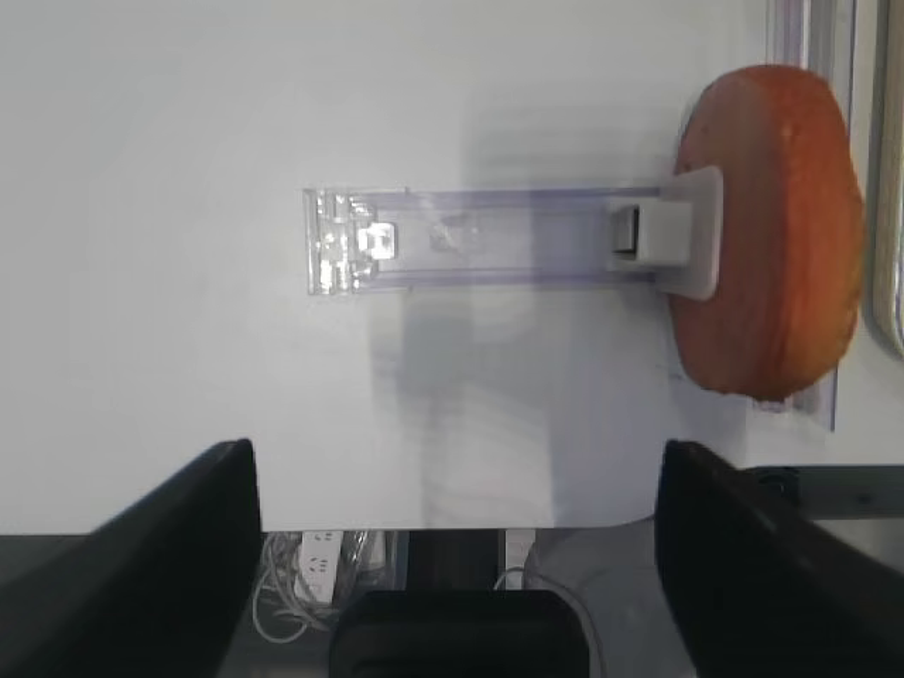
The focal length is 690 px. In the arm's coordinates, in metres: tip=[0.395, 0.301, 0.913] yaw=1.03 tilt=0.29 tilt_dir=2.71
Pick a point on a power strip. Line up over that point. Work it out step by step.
Power strip: at (326, 565)
Where the gripper would land: (465, 349)
Error right in the picture ≈ -0.054 m
Error up in the picture ≈ -0.086 m
Picture right, in the arm's axes = (cos(yaw), sin(yaw)) = (cos(1.03), sin(1.03)) = (0.515, 0.857)
Picture up, in the arm's axes = (-sin(yaw), cos(yaw)) = (-0.857, 0.515)
Move = error right × picture right + error up × picture up = -0.054 × (0.515, 0.857) + (-0.086) × (-0.857, 0.515) = (0.046, -0.091) m
New position = tip + move = (0.395, 0.301) + (0.046, -0.091) = (0.441, 0.210) m
Distance to move = √(0.046² + (-0.091)²) = 0.102 m
Already lined up (within 0.02 m)? 0.102 ≥ 0.02, so no
